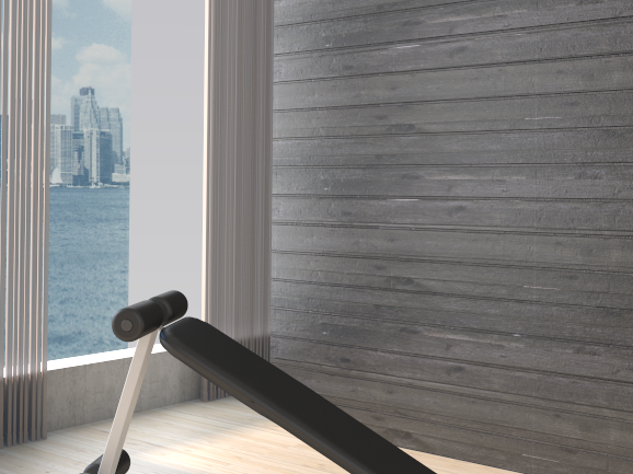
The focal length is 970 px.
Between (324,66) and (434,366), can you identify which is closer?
(434,366)

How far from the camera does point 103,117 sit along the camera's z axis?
32854mm

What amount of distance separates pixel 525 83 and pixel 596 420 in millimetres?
1230

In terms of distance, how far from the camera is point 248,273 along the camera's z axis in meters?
4.95

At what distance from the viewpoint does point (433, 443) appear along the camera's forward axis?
12.8ft

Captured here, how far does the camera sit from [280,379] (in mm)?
2556

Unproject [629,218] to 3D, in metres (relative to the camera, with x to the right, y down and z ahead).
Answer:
(1.07, -0.07, 3.39)

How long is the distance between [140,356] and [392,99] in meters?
1.86

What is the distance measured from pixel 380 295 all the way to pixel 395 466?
163 centimetres

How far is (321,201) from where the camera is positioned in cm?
420

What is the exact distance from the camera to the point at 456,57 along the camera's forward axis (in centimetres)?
377

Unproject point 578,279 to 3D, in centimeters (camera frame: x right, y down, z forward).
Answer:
(93, 15, 351)

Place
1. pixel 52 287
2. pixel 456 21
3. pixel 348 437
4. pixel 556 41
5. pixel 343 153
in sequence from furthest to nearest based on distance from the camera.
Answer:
1. pixel 52 287
2. pixel 343 153
3. pixel 456 21
4. pixel 556 41
5. pixel 348 437

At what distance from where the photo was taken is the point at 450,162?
381 centimetres

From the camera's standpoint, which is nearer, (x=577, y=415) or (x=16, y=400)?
(x=577, y=415)

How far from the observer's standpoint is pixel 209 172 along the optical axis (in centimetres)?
469

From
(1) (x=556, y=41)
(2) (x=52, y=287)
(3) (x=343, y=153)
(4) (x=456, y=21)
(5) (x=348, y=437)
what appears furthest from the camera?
(2) (x=52, y=287)

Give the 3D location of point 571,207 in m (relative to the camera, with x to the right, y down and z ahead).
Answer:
(0.91, -0.11, 3.52)

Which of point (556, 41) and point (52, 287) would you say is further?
point (52, 287)

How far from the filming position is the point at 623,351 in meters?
3.43

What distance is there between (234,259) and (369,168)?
1135mm

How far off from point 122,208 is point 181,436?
1177 inches

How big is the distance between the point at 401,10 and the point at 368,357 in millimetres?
1432
